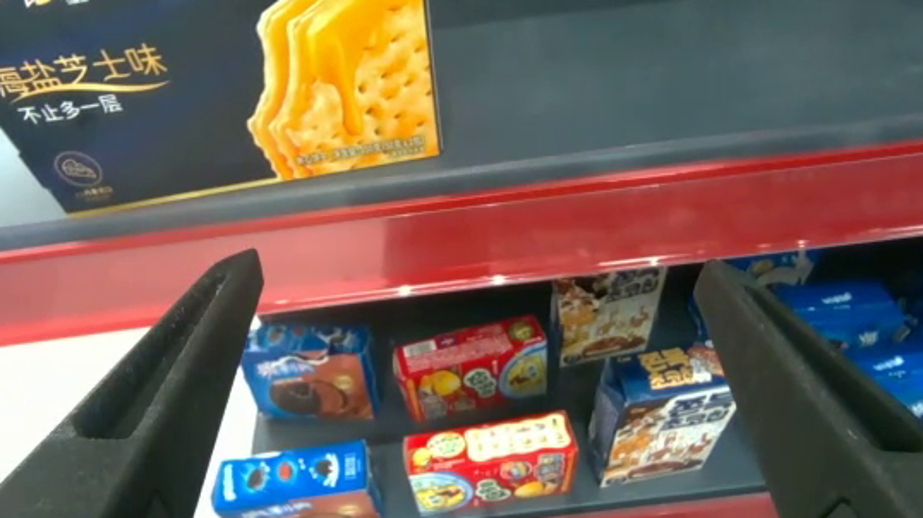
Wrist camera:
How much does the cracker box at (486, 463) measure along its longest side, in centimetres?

14.1

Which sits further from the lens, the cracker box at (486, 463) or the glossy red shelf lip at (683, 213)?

cracker box

